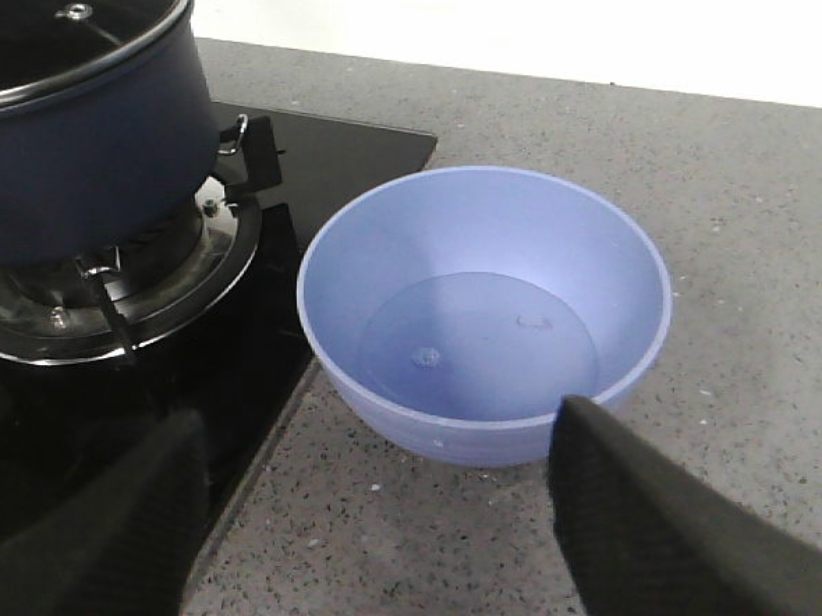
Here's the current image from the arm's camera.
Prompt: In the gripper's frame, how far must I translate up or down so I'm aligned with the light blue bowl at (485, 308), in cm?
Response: Down: 6.6 cm.

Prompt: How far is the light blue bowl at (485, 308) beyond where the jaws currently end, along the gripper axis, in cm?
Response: 20.8 cm.

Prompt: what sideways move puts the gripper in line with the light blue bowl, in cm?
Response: Right: 5.4 cm.

